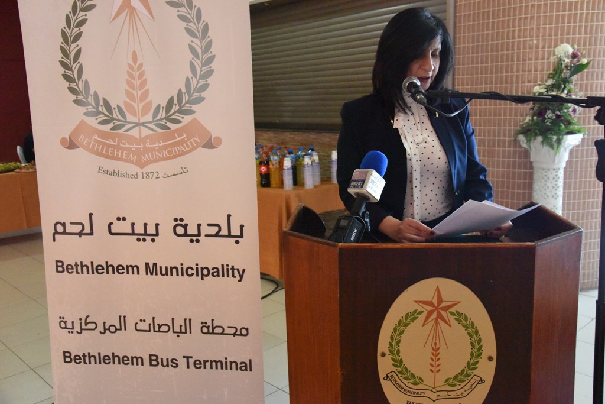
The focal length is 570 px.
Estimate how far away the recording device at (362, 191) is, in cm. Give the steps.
Endpoints: (379, 151), (345, 242)
True span ≈ 25.2 cm
Span in pixels = √((379 − 345)² + (242 − 151)²) = 97 px
Distance = focal length × true span ÷ span in pixels = 570 × 25.2 ÷ 97 = 148.1 cm
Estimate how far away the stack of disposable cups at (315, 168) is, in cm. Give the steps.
Endpoints: (315, 150), (317, 185)
True span ≈ 27.5 cm
Span in pixels = √((317 − 315)² + (185 − 150)²) = 35 px
Distance = focal length × true span ÷ span in pixels = 570 × 27.5 ÷ 35 = 447.9 cm
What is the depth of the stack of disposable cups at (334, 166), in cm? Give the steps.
Endpoints: (334, 150), (333, 183)
True span ≈ 27.9 cm
Span in pixels = √((334 − 333)² + (183 − 150)²) = 33 px
Distance = focal length × true span ÷ span in pixels = 570 × 27.9 ÷ 33 = 481.9 cm
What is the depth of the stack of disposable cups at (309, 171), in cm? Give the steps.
Endpoints: (306, 154), (309, 188)
True span ≈ 26.4 cm
Span in pixels = √((309 − 306)² + (188 − 154)²) = 34 px
Distance = focal length × true span ÷ span in pixels = 570 × 26.4 ÷ 34 = 442.6 cm
